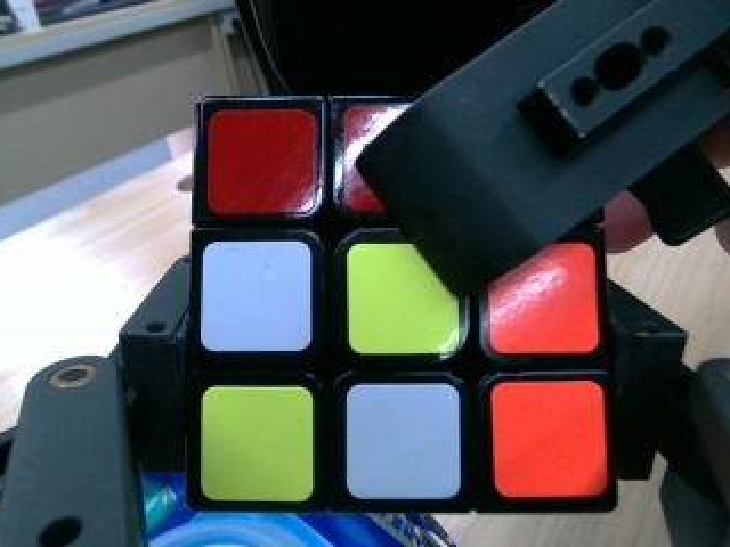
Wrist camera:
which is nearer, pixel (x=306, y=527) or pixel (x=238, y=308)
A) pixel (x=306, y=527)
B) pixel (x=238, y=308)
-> B) pixel (x=238, y=308)
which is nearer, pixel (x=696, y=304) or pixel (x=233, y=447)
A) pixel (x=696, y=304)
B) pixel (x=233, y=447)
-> B) pixel (x=233, y=447)
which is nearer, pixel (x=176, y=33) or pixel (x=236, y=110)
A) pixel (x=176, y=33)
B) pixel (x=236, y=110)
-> B) pixel (x=236, y=110)
